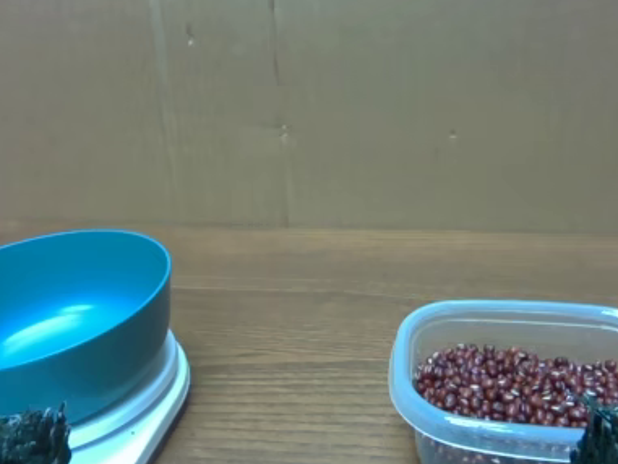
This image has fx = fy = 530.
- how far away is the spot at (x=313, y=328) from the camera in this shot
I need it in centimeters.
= 45.1
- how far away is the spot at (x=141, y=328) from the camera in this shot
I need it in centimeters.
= 30.7
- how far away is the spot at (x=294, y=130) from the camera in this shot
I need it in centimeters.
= 61.4
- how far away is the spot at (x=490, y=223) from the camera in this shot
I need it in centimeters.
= 60.6
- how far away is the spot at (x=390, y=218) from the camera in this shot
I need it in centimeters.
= 63.0
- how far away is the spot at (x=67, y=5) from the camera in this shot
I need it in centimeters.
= 61.2
